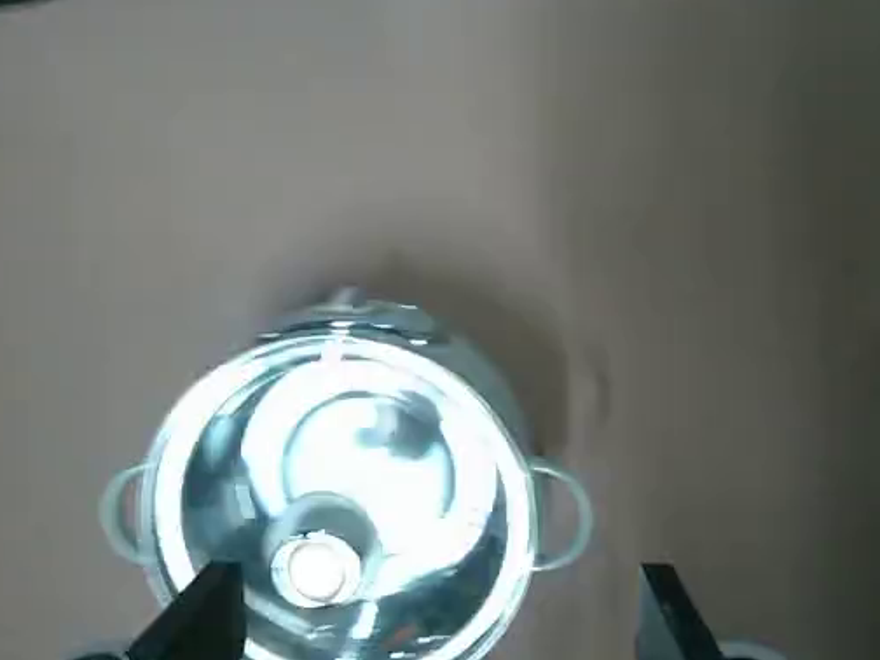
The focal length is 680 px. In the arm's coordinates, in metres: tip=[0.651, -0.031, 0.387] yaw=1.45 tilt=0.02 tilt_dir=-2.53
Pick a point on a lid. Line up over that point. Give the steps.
Lid: pixel (329, 461)
Where the gripper would land: (484, 372)
Error right in the picture ≈ -0.113 m
Error up in the picture ≈ -0.065 m
Picture right, in the arm's axes = (cos(yaw), sin(yaw)) = (cos(1.45), sin(1.45)) = (0.121, 0.993)
Picture up, in the arm's axes = (-sin(yaw), cos(yaw)) = (-0.993, 0.121)
Move = error right * picture right + error up * picture up = -0.113 * (0.121, 0.993) + (-0.065) * (-0.993, 0.121) = (0.051, -0.120) m
New position = tip + move = (0.651, -0.031) + (0.051, -0.120) = (0.702, -0.151) m
Length of the move = sqrt(0.051^2 + (-0.120)^2) = 0.130 m
Already lined up (within 0.02 m)? 0.130 >= 0.02, so no
